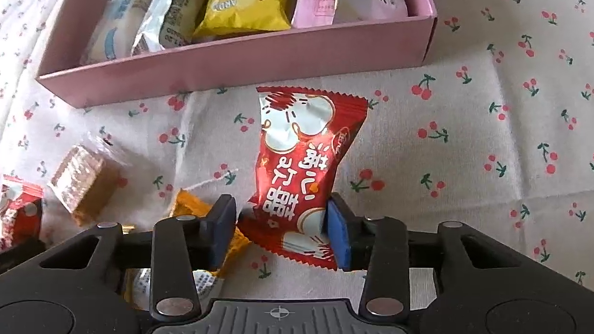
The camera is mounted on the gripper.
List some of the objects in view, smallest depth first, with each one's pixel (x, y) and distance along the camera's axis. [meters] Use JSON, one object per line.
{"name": "yellow snack packet", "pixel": [185, 203], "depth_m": 0.186}
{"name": "clear wrapped brown snack", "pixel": [86, 178], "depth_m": 0.188}

